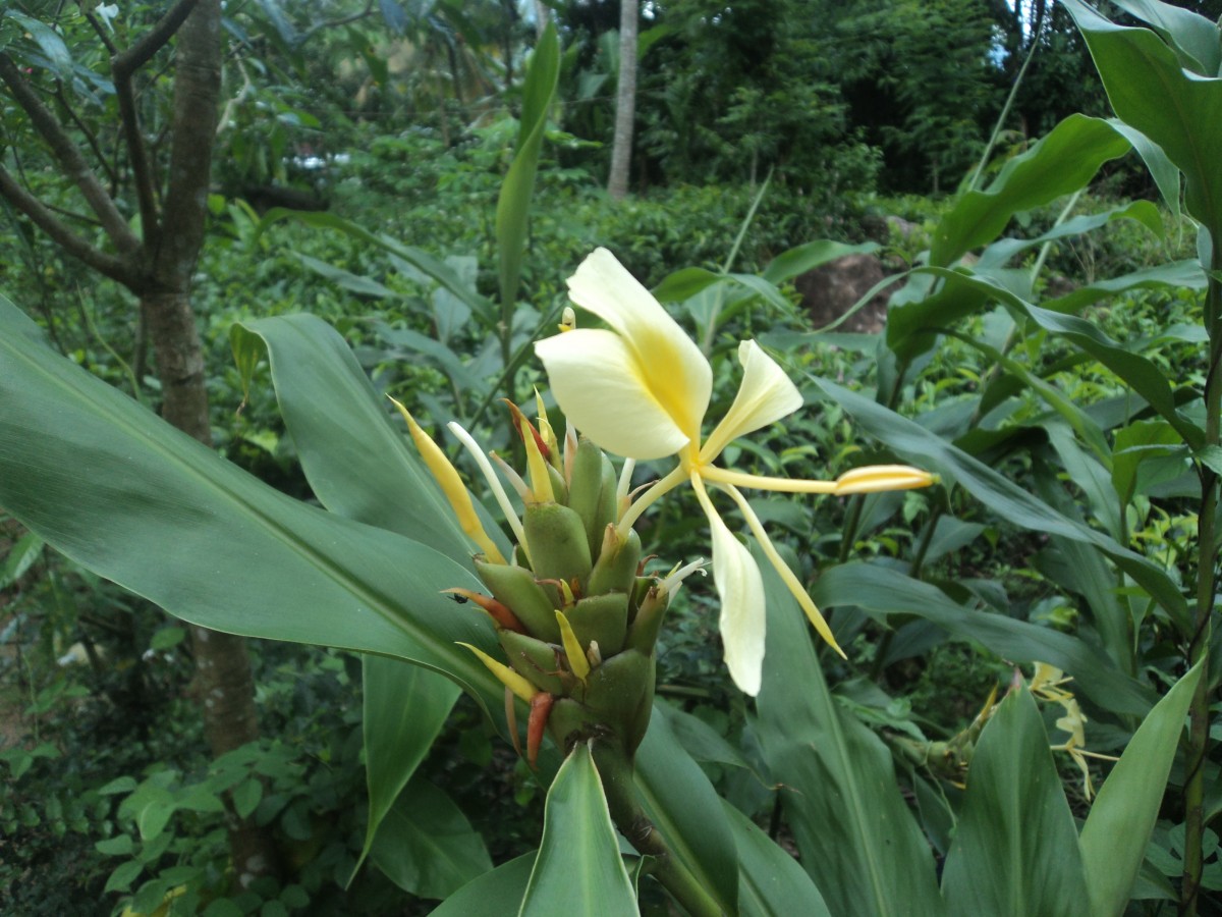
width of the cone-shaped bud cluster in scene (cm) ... 7.9
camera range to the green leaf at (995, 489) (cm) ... 57.6
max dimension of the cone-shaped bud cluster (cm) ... 11.8
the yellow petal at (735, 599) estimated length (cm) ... 6.5
